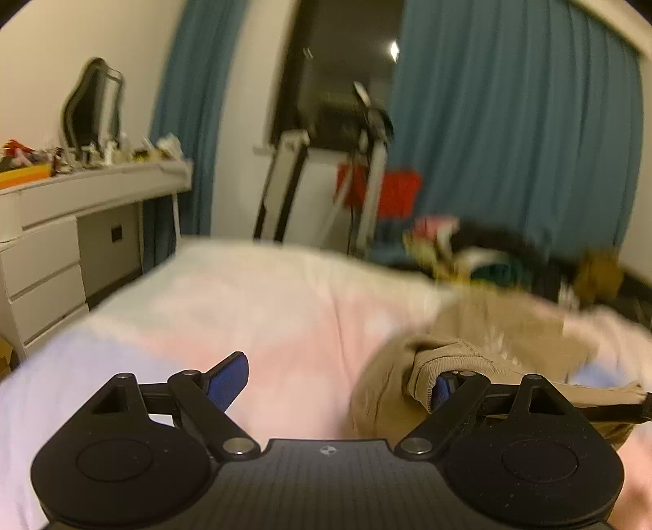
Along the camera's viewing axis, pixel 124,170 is 36.6 inches out.
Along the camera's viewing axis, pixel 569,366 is 14.4 inches out.
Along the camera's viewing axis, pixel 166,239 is 69.3 inches out.
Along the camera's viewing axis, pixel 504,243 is 44.5 inches out.
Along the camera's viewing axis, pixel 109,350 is 10.5 inches out.
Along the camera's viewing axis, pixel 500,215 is 58.1 inches out.
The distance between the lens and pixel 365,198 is 43.7 inches.
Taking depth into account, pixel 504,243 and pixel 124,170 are 62.5 inches apart.
